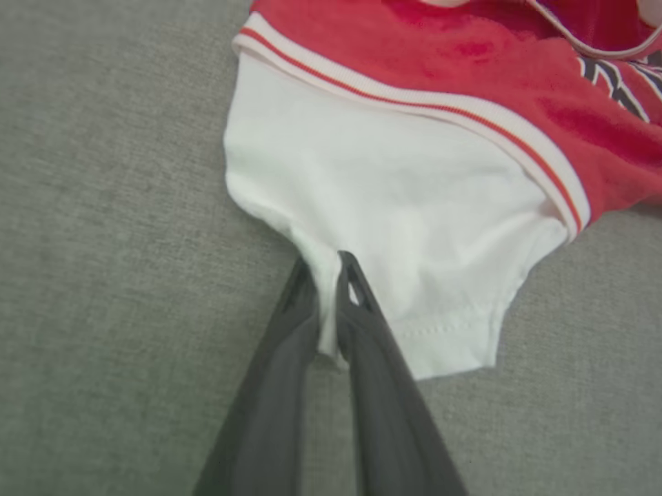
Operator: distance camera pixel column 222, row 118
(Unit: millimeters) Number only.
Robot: 119
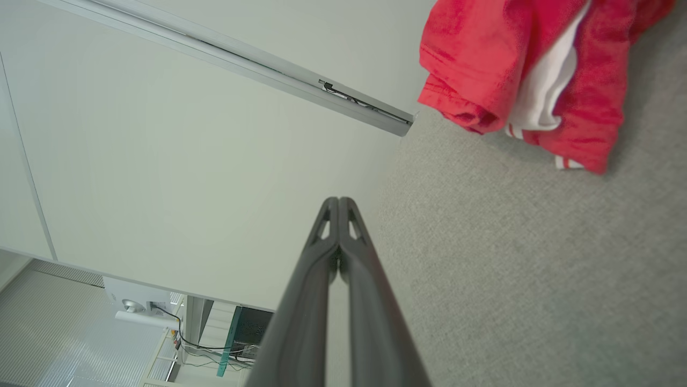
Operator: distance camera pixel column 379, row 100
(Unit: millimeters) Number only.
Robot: 674
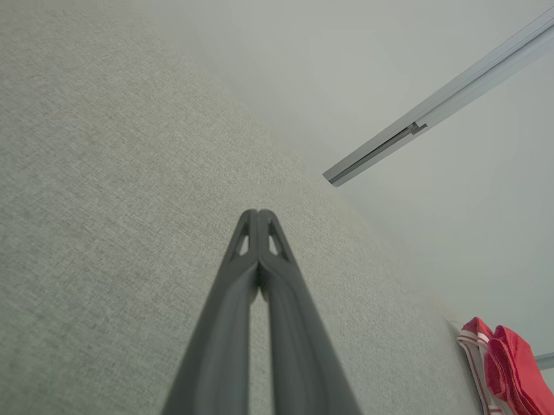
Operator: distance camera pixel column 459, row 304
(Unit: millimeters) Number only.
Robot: 975
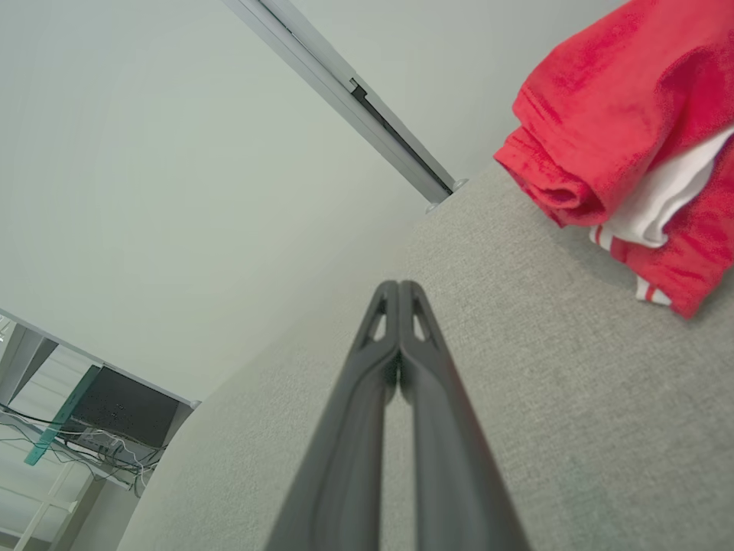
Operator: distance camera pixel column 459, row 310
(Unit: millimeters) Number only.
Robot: 262
